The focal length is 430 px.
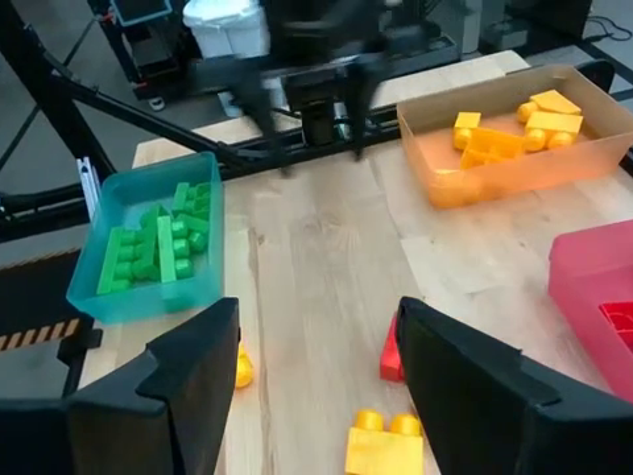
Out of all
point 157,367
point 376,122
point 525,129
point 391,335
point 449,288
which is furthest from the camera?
point 376,122

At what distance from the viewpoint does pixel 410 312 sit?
0.327ft

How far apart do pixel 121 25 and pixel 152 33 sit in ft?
0.60

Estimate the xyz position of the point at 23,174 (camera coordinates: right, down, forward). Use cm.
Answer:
(-182.8, -39.1, 250.6)

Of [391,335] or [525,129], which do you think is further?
[525,129]

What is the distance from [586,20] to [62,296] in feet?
9.49

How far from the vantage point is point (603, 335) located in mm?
383

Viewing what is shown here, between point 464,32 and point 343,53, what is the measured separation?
2330 mm

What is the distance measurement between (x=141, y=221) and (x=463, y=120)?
50.8 cm

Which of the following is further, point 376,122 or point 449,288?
point 376,122

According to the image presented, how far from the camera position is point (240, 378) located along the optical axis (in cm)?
43.9

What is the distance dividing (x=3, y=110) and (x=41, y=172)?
4.333ft

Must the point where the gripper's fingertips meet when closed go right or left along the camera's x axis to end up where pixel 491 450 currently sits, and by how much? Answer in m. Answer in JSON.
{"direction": "right", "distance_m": 0.026}

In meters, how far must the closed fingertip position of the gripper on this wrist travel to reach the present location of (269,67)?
0.25

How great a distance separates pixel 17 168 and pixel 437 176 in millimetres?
2929

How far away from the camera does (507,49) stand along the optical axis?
2332mm

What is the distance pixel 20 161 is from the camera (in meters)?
2.63

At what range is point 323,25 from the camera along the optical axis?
293mm

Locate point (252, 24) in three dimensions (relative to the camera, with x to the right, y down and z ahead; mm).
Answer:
(-311, -1027, 2038)

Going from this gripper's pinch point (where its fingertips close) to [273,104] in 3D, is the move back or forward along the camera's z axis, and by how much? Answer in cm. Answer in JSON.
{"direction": "forward", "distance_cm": 20.2}

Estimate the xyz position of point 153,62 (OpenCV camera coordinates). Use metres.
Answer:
(-1.021, -1.094, 2.594)

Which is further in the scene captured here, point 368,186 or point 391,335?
point 368,186

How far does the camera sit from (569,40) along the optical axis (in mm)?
2354

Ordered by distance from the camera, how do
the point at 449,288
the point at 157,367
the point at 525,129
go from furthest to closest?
the point at 525,129 > the point at 449,288 > the point at 157,367

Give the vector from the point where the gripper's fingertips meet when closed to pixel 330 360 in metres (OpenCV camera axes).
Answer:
(0.012, 0.113, 0.350)

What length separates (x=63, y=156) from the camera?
8.400 feet

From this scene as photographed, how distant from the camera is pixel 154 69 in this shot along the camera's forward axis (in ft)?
8.60
